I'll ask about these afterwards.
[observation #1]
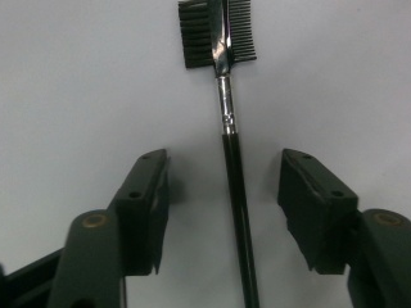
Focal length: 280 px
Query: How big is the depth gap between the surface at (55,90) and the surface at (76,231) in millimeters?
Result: 43 millimetres
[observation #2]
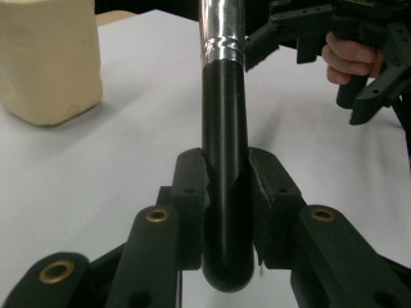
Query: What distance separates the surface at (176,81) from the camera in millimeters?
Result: 365 millimetres
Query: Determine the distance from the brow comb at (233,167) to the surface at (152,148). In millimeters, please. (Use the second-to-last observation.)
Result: 31 millimetres
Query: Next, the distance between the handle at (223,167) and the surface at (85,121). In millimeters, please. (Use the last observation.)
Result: 226 millimetres
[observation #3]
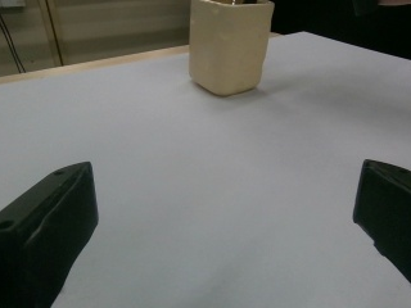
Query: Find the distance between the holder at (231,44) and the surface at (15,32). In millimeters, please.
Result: 1292 millimetres
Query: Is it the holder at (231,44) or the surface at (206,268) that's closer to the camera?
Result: the surface at (206,268)
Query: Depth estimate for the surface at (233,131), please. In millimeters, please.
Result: 301 millimetres
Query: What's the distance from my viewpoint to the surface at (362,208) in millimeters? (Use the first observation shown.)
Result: 112 millimetres
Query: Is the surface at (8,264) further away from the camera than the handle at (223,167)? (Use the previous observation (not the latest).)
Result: yes
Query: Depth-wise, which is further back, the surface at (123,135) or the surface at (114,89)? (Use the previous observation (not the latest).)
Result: the surface at (114,89)
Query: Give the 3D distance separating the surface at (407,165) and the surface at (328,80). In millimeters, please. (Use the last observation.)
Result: 212 millimetres
